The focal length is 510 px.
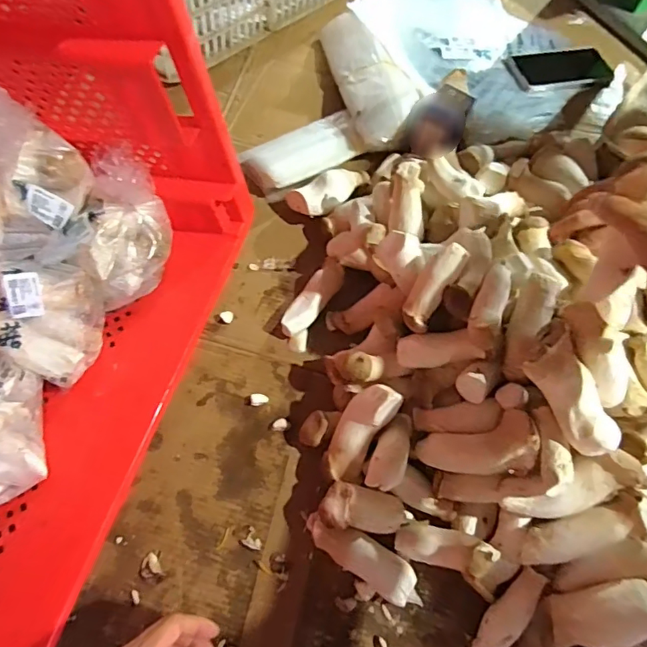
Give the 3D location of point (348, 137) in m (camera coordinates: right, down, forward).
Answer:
(0.033, -0.260, 0.711)

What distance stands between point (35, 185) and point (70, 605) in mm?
400

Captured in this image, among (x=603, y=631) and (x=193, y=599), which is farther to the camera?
(x=193, y=599)

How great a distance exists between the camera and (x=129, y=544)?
50.5cm

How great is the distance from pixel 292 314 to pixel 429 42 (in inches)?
21.00

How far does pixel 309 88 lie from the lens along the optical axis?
31.11 inches

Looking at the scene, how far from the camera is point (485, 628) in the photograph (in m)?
0.479

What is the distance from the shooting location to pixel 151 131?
49.5 cm

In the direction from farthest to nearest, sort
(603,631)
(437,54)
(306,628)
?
(437,54) → (306,628) → (603,631)

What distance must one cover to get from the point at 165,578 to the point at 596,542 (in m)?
0.394

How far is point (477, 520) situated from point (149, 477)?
337 mm

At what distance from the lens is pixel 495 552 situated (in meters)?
0.465

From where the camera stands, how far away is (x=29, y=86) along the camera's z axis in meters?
0.483

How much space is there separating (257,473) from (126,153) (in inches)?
14.51

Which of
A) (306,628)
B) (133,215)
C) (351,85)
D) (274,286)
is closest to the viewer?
(306,628)

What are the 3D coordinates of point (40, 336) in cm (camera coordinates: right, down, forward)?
(-29.4, 1.4, 50.8)

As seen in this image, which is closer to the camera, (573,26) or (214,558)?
(214,558)

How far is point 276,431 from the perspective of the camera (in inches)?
22.23

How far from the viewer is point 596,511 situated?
1.494 feet

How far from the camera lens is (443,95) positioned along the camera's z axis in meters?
0.666

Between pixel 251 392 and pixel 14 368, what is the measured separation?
9.69 inches

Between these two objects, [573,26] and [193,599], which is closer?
[193,599]

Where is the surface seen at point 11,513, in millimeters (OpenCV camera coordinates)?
(-319, 194, 501)
